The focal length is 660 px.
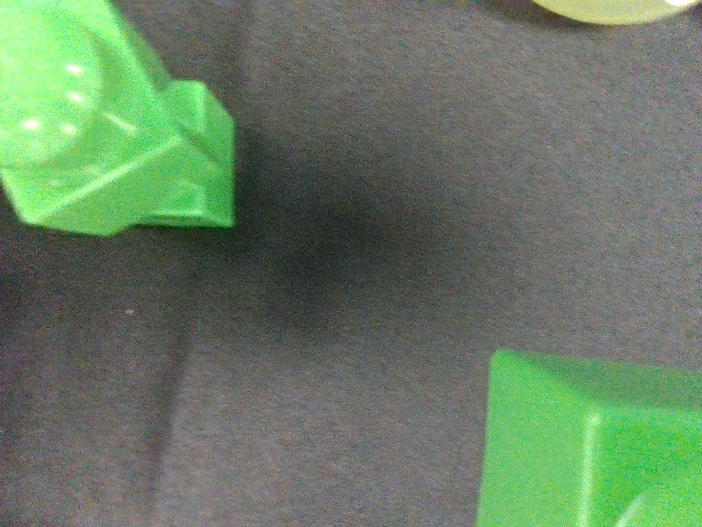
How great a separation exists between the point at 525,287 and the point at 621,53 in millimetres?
71

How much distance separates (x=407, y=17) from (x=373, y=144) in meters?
0.037

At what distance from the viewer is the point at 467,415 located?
0.191 m

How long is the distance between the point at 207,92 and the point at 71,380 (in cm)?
9.4

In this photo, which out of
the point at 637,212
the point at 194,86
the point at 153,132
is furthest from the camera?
the point at 637,212

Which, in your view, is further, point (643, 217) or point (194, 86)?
point (643, 217)

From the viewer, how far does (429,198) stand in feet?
0.625

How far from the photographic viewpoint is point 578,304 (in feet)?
0.622

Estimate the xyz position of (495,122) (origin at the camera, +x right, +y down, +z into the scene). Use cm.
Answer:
(4.1, -4.0, 19.0)

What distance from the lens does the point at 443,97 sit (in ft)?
0.624

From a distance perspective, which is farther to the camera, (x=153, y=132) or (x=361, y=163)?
(x=361, y=163)

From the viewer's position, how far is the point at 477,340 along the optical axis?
0.190 metres

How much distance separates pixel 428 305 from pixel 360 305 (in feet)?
0.064

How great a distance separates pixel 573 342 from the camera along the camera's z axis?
19.0cm

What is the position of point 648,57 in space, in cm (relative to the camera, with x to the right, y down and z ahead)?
(8.3, -5.8, 18.9)

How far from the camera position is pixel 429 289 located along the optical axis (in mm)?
190

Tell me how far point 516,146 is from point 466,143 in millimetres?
14

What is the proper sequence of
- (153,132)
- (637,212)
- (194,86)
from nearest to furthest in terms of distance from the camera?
(153,132) → (194,86) → (637,212)

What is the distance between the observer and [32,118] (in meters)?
0.096

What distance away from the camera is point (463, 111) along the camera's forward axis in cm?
19.0

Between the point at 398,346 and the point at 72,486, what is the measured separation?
0.102m

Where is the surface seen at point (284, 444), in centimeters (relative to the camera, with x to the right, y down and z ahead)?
(-1.9, 5.2, 19.2)
